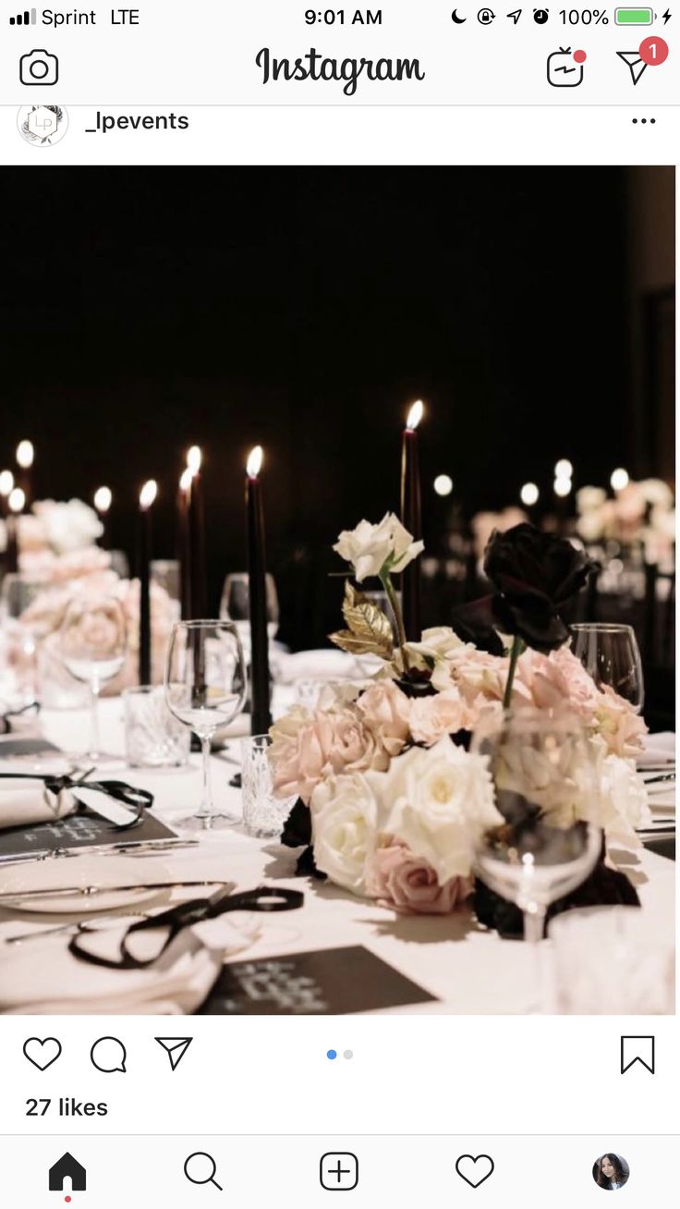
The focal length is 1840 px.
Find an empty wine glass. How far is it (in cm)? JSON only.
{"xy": [538, 812], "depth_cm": 136.1}
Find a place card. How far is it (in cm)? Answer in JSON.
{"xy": [311, 984], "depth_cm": 141.8}
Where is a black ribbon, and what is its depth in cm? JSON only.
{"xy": [185, 921], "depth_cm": 150.6}
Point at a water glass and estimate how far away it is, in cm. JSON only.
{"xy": [204, 695], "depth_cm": 189.9}
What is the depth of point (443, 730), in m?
1.56
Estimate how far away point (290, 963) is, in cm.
145.3
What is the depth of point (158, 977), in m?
1.42
